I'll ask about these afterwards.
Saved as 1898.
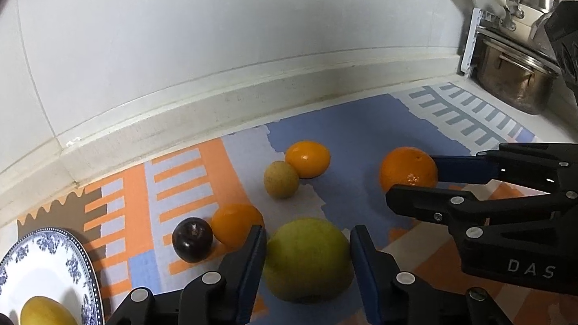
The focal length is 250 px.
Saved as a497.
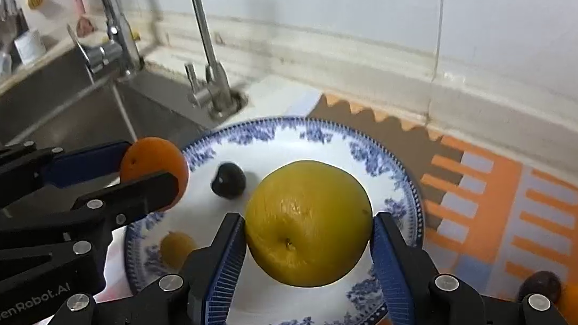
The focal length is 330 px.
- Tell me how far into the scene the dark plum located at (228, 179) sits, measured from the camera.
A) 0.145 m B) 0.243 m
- B)
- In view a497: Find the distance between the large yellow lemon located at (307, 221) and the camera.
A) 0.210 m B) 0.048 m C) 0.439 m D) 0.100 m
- D)
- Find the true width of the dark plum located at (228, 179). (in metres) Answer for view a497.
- 0.026 m
